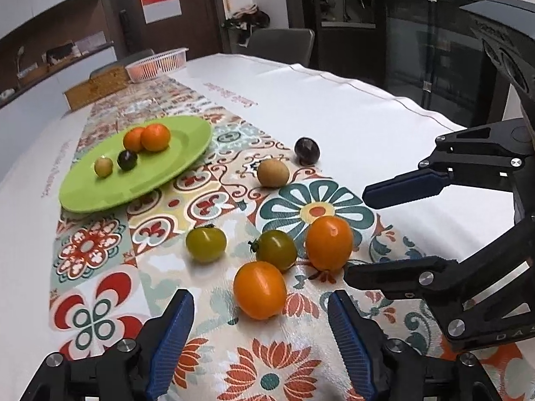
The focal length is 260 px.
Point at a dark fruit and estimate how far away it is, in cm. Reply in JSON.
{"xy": [307, 150], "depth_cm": 25.7}
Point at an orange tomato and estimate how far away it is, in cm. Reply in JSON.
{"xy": [259, 290], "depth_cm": 14.3}
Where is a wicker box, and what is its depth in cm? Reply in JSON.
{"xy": [112, 80], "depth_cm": 78.3}
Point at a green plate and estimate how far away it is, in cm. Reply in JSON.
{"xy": [83, 193], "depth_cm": 27.1}
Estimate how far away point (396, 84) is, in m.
1.201
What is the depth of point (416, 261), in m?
0.105
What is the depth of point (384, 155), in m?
0.272
